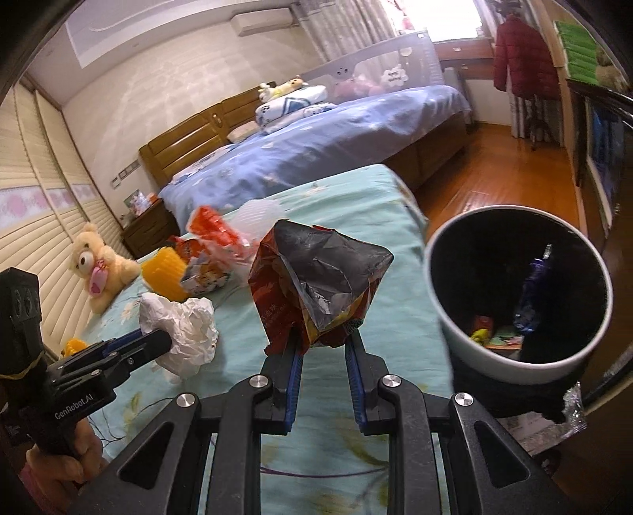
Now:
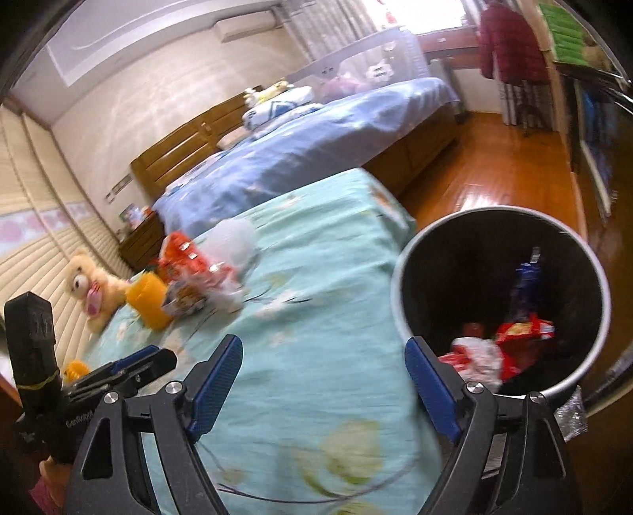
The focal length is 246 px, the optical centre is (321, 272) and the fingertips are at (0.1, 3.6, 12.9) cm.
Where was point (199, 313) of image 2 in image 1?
[220, 290]
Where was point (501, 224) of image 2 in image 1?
[516, 222]
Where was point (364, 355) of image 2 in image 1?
[405, 325]
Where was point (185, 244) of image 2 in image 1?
[215, 217]
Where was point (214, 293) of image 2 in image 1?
[243, 268]
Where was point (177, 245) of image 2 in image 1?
[207, 217]
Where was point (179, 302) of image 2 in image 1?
[200, 278]
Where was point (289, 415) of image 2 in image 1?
[330, 385]
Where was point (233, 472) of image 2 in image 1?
[267, 449]
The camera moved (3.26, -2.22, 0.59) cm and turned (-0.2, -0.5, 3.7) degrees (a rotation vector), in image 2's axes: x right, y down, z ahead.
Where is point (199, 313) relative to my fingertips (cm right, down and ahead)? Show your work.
In image 1: (220, 290)
Lens distortion: too large to triangulate
Depth by eye ≈ 26.8 cm
Right of the camera ≈ -14.6 cm
Down from the camera ≈ 4.8 cm
Offset = (right, down, depth) − fingertips = (-14.6, 4.8, 26.8) − (0.1, 3.6, 12.9) = (-14.7, 1.2, 13.9) cm
Is that point where the fingertips would close? no
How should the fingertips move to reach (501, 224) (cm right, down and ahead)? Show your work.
In image 1: (516, 222)
Lens distortion: too large to triangulate
Depth by eye ≈ 21.1 cm
Right of the camera ≈ 19.7 cm
Down from the camera ≈ -5.3 cm
Offset = (right, down, depth) − fingertips = (19.7, -5.3, 21.1) − (0.1, 3.6, 12.9) = (19.6, -8.9, 8.2) cm
Is that point where the fingertips would close? no
